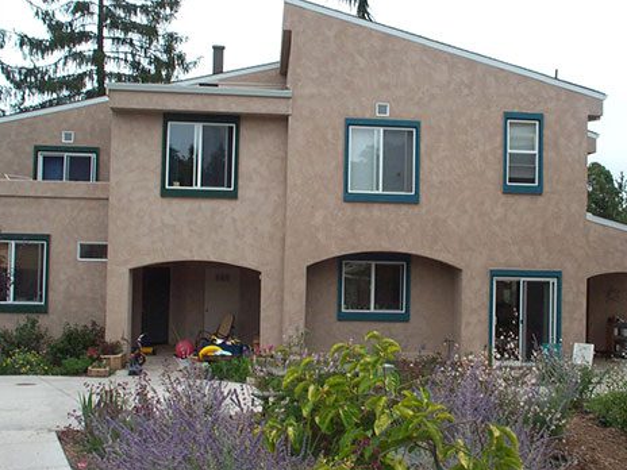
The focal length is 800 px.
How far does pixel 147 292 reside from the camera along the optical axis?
2160 centimetres

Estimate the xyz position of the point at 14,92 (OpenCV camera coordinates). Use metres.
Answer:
(-12.53, -5.97, 33.63)

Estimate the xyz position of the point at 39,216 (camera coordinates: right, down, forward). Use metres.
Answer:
(-6.30, -0.42, 18.52)

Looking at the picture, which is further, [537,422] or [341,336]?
[341,336]

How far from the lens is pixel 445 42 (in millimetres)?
18079

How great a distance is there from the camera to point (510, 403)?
8409 mm

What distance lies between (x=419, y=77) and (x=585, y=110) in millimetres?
3961

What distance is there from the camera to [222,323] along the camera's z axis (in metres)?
20.3

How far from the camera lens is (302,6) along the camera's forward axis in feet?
58.2

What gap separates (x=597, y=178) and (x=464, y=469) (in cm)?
4067

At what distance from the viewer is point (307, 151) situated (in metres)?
17.6

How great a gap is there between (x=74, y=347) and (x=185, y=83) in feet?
24.7

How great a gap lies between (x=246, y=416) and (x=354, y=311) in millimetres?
12407

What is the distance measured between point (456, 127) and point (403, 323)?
4.67m

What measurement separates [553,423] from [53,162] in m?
16.6

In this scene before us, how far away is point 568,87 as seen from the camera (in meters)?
18.3

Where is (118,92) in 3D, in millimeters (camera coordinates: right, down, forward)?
(-4239, -3096, 17426)

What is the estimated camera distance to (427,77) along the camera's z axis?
18.0 m

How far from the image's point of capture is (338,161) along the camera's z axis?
58.2 ft

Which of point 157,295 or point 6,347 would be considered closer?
point 6,347

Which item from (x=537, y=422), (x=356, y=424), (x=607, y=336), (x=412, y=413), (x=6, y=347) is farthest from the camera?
(x=607, y=336)

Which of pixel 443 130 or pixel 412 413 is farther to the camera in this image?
pixel 443 130

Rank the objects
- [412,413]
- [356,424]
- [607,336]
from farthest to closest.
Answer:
1. [607,336]
2. [356,424]
3. [412,413]
